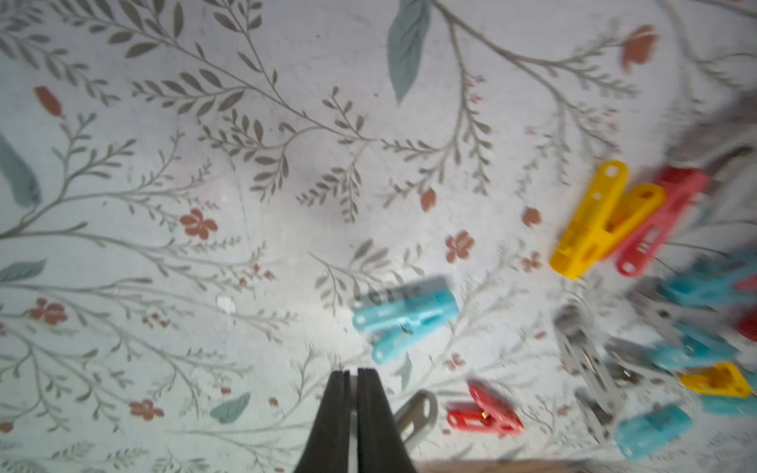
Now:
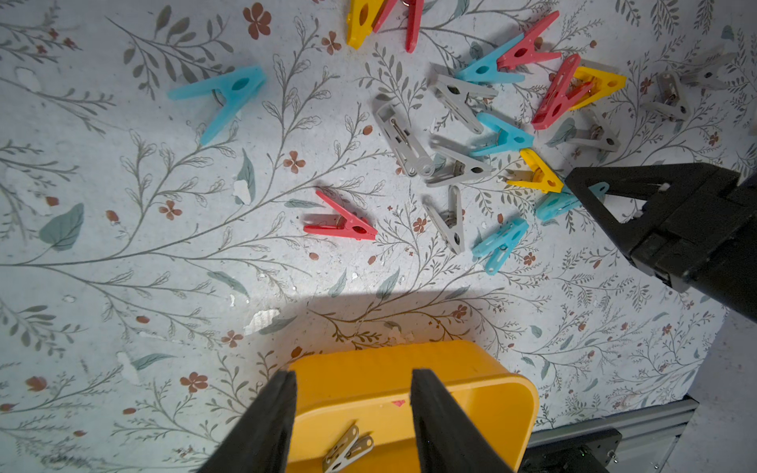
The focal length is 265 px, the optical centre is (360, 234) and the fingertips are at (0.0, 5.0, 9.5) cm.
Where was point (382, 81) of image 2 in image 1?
[574, 292]
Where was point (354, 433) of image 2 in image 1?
out of view
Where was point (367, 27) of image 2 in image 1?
[590, 261]
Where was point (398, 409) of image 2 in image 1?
out of view
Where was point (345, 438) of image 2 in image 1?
out of view
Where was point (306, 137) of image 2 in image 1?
[472, 342]
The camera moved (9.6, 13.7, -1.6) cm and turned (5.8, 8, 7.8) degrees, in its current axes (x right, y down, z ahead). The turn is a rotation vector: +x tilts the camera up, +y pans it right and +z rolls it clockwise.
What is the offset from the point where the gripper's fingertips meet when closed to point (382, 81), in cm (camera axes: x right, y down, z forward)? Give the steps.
Match in image 1: (574, 292)
Lens distortion: small
Corrected for the turn = (574, 292) rotated by (-5.8, -8, -7.8) degrees = (529, 288)
Parallax in y = 288 - 81 = 207 px
Pixels from centre = 288 - 234 = 54 px
Depth = (focal length * move down - pixels from centre * move ahead) / parallax = (265 * 13.7 - 54 * (-1.6)) / 207 = (3630.5 - (-86.4)) / 207 = 3716.9 / 207 = 18.0 cm
Right of the camera ~ 1.5 cm
Down from the camera ~ -9.8 cm
Offset = (right, down, depth) - fingertips = (1.5, -9.8, 18.0) - (0.0, 5.0, 9.5) = (1.5, -14.8, 8.5) cm
Is that point where the fingertips would close? no
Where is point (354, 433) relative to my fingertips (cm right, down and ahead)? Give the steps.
Match in image 1: out of view, so can't triangulate
Depth ~ 25.7 cm
Right of the camera ~ -0.5 cm
Down from the camera ~ 18.1 cm
Offset = (right, down, depth) - fingertips = (-0.5, 18.1, 25.7) - (0.0, 5.0, 9.5) = (-0.5, 13.1, 16.2) cm
Is that point where the fingertips would close? no
